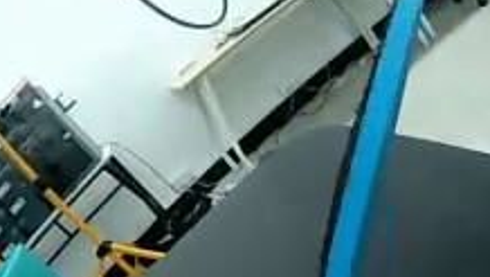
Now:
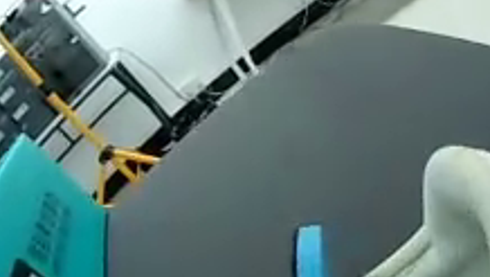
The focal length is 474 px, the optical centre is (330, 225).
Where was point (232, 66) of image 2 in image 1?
[223, 156]
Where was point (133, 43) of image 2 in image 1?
[125, 137]
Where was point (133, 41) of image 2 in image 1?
[125, 135]
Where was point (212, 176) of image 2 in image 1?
out of view
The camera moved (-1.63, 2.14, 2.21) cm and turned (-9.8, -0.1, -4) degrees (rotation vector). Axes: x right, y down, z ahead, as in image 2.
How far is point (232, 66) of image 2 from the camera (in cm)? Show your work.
In image 1: (223, 156)
Lens distortion: too large to triangulate
Estimated depth ≈ 296.9 cm
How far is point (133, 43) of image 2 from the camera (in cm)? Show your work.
In image 1: (125, 137)
Lens distortion: too large to triangulate
Estimated depth ≈ 261.0 cm
